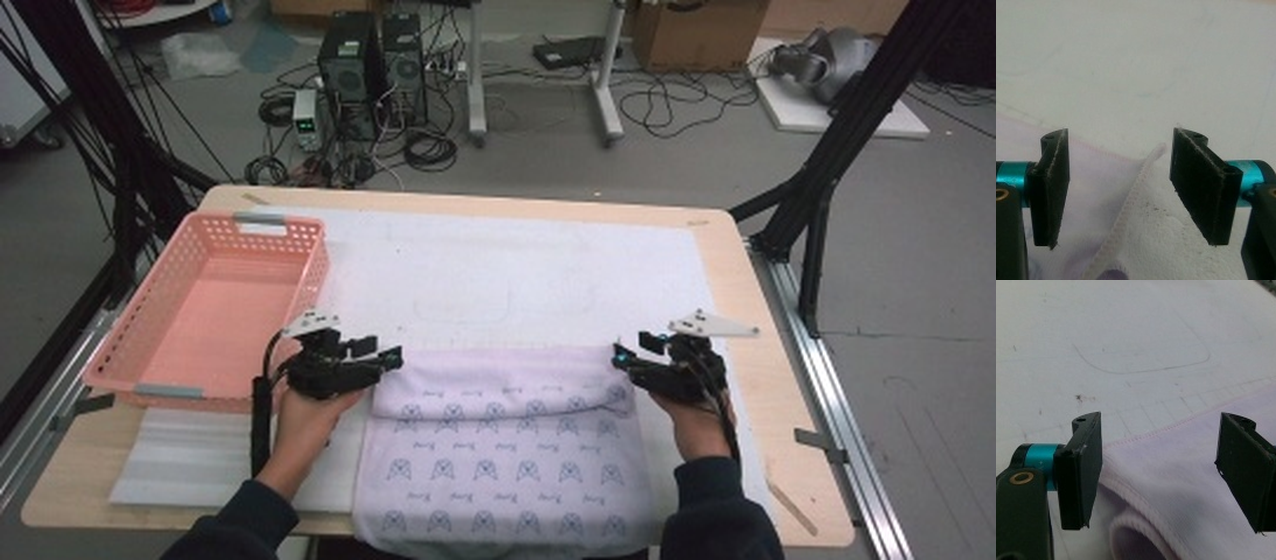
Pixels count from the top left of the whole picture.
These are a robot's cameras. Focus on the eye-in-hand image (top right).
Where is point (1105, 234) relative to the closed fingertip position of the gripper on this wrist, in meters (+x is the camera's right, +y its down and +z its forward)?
(-0.009, 0.048, 0.038)

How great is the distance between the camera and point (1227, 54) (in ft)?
0.833

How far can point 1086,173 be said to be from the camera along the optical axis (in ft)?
0.574

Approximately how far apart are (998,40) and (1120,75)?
6.56 inches

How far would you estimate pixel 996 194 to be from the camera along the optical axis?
0.064m

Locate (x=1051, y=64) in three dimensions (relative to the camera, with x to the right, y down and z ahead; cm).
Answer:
(-8.7, -7.8, 25.0)

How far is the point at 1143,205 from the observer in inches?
6.37

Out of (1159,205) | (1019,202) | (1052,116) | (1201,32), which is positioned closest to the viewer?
(1019,202)

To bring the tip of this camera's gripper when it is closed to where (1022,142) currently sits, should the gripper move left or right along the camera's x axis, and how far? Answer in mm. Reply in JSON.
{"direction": "left", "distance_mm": 80}

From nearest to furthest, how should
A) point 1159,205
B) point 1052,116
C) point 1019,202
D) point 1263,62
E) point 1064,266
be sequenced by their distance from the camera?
point 1019,202
point 1064,266
point 1159,205
point 1052,116
point 1263,62

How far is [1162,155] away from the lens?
18.5 centimetres

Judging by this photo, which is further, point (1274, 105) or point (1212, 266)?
point (1274, 105)

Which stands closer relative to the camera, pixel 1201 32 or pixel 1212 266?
pixel 1212 266

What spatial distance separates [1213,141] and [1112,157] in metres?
0.073

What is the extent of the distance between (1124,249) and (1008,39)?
0.890 ft

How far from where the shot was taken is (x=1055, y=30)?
0.289 meters

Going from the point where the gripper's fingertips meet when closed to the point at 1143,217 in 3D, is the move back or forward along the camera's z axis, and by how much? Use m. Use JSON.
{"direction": "forward", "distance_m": 0.045}

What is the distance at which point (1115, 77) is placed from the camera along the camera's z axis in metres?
0.235

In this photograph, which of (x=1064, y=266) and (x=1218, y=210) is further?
(x=1064, y=266)

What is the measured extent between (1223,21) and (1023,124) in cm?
23.4

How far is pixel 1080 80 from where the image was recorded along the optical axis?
0.235m

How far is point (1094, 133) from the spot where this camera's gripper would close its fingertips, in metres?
0.088

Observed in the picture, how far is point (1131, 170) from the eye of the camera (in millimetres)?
177

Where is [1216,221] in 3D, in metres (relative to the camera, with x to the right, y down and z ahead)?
(0.023, 0.024, 0.079)

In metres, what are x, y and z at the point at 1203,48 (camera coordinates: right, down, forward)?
(0.064, -0.089, 0.261)

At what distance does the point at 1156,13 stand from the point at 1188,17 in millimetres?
38
